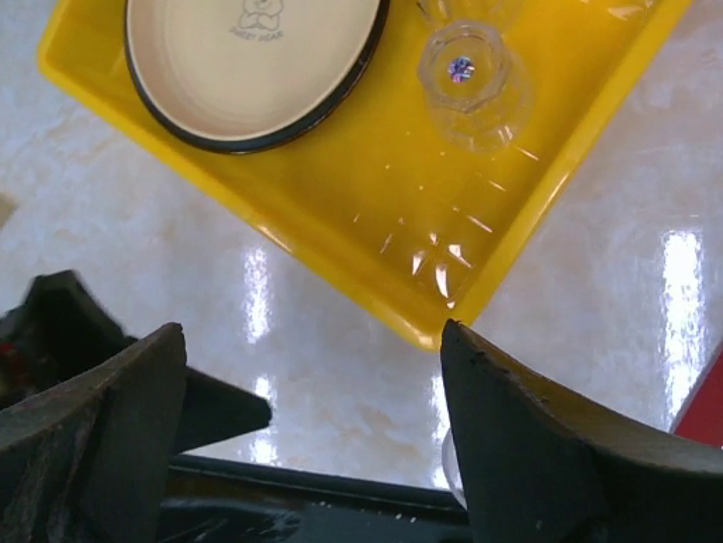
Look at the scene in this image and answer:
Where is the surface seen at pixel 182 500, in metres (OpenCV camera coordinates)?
(-0.062, 0.079, 0.188)

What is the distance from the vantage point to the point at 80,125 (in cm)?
45.9

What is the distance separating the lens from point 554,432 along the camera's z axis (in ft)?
0.263

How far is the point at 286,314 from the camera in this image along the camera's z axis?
39.9cm

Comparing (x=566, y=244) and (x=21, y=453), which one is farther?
(x=566, y=244)

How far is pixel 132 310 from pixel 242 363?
11.1cm

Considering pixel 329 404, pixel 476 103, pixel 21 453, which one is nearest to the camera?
pixel 21 453

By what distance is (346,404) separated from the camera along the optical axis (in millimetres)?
386

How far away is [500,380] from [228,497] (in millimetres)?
135

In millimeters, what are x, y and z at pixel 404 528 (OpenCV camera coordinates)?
(28, 171, 372)

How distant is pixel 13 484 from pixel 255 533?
0.530 feet

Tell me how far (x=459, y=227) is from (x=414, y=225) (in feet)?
0.096

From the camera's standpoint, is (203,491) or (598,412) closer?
(598,412)

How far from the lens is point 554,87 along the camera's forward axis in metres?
0.335

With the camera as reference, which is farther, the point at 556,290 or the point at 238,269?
the point at 238,269

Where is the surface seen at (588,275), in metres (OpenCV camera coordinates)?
(0.134, 0.002, 0.334)

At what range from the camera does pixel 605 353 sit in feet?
1.089

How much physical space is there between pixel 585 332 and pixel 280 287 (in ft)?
0.669

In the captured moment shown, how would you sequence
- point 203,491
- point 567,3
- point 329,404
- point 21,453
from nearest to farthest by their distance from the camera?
point 21,453
point 203,491
point 567,3
point 329,404

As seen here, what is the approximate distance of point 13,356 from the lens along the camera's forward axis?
189 millimetres

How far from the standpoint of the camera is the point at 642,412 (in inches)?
12.86

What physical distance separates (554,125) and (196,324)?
0.954 feet

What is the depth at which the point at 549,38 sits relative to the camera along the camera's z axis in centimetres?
33.5
